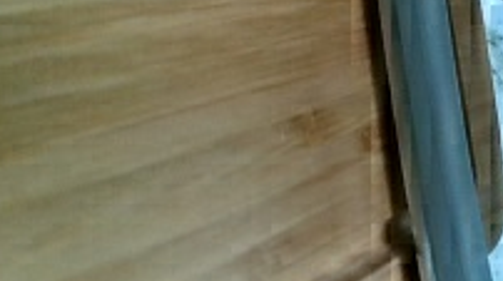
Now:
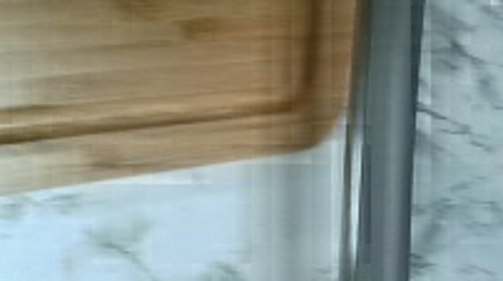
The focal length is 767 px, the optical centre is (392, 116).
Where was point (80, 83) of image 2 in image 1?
[280, 247]
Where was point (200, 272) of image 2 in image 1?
out of view
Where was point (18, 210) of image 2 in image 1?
out of view
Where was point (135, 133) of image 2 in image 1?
out of view
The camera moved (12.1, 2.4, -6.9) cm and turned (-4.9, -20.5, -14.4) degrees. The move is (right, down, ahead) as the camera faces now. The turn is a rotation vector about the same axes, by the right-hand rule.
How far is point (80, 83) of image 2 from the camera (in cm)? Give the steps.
Same point in image 1: (280, 247)
Lens distortion: small
Without the rotation = (280, 247) rotated by (4.9, 20.5, 14.4) degrees = (534, 184)
Parallax in x = 534 - 80 = 454 px
Pixels from centre = 534 - 392 = 142 px
Depth = (focal length * move right - pixels from centre * move ahead) / parallax = (767 * 12.1 - 142 * (-6.9)) / 454 = (9280.7 - (-979.8)) / 454 = 10260.5 / 454 = 22.6 cm
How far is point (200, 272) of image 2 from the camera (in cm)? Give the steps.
Same point in image 1: out of view, so can't triangulate
Depth: about 26.9 cm
